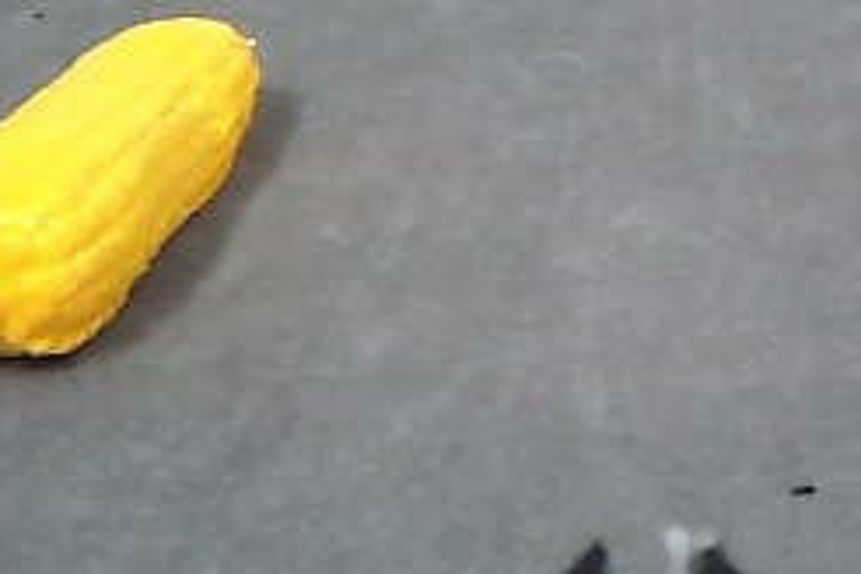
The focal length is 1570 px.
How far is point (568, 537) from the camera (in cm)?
30.0
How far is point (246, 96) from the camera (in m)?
0.41
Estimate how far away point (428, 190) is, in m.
0.41
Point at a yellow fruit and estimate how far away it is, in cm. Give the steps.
Pixel: (33, 229)
Endpoints: (19, 108), (160, 249)
Size in the image = sqrt((160 - 19)**2 + (249 - 108)**2) = 199 px
Physical size ~ 4.4 cm
Depth = focal length * physical size / size in the image = 1570 * 4.4 / 199 = 34.7 cm
